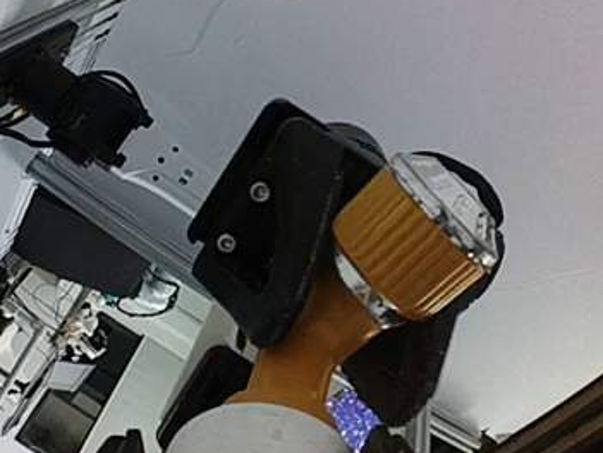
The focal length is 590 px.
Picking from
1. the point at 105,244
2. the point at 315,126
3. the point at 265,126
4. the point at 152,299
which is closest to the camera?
the point at 315,126

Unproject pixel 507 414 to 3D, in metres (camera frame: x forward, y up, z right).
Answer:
(0.964, -0.337, 0.365)

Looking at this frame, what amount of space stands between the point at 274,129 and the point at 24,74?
435 mm

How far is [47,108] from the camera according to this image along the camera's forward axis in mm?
537

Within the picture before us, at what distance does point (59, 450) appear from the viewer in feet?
16.77

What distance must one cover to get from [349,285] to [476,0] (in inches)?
22.58

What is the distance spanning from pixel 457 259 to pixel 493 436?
99.4 centimetres

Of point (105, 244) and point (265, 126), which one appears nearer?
point (265, 126)

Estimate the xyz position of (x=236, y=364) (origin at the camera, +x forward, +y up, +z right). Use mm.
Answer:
(226, -55, -25)

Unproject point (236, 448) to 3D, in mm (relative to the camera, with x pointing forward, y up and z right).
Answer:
(86, -35, -10)

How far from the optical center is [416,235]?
5.51 inches

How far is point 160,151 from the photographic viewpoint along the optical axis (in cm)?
59.8

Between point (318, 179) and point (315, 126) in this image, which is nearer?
point (318, 179)

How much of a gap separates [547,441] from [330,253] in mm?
2560

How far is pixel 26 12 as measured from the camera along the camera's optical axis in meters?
0.51

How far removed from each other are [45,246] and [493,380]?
122.6 cm

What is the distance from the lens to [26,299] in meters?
2.79

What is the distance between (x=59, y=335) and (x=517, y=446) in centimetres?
225.4

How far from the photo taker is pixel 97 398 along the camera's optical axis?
555.8cm

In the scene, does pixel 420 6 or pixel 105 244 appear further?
pixel 105 244

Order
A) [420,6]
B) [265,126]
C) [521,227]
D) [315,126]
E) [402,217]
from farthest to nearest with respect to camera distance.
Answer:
[521,227], [420,6], [265,126], [315,126], [402,217]

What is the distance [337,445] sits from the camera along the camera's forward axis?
0.09m

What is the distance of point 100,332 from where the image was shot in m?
3.09
